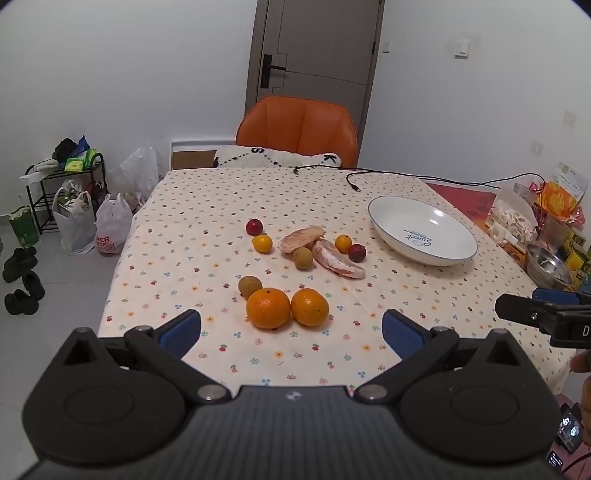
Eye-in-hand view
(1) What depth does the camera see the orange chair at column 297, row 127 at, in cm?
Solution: I'd estimate 107.3cm.
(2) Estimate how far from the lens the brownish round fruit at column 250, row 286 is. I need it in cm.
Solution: About 29.6cm.
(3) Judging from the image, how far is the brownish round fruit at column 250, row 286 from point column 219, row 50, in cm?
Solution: roughly 174.9cm
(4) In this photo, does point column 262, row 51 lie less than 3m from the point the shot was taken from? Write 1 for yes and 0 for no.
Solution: 1
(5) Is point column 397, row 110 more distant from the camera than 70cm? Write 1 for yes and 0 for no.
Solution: 1
